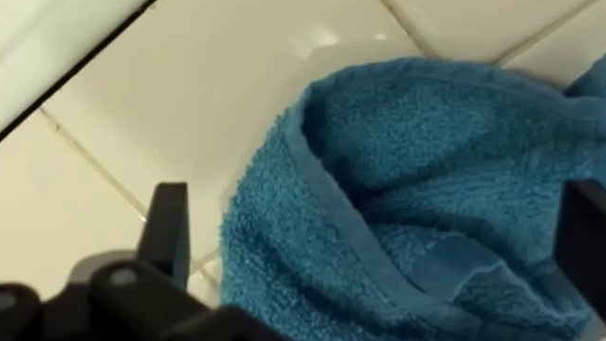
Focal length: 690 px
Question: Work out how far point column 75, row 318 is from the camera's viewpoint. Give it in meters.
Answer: 0.111 meters

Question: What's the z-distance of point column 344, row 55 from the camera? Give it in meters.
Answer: 0.211 meters

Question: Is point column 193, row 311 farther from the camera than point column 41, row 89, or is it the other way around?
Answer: Point column 41, row 89

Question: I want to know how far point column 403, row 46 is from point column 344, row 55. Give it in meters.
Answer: 0.018 meters

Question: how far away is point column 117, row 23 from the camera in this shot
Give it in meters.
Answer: 0.215 meters

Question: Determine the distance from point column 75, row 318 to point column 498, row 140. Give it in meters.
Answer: 0.137 meters

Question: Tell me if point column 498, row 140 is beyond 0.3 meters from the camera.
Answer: No

